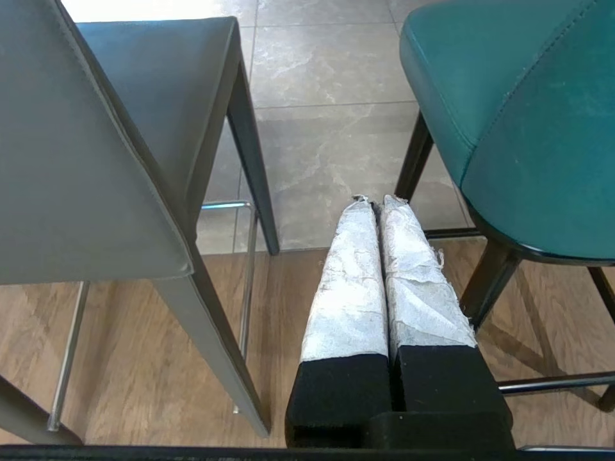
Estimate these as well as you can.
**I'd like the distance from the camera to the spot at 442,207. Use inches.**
44.3

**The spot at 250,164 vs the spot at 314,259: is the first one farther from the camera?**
no

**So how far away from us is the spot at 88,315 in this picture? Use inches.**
38.6

